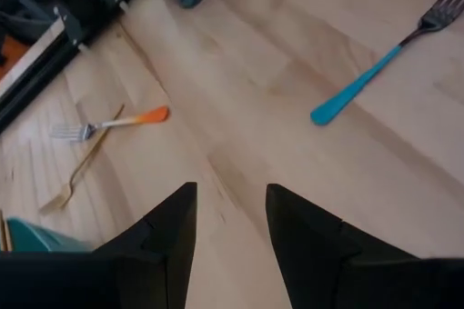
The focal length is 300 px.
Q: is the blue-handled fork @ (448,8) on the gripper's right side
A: Yes.
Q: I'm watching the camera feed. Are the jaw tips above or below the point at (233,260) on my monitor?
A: Above.
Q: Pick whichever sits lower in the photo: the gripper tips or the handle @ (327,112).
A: The gripper tips.
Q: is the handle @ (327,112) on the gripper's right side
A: Yes.
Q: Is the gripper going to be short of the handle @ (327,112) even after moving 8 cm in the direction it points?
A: Yes.
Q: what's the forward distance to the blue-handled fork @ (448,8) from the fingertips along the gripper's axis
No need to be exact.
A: About 18 cm.
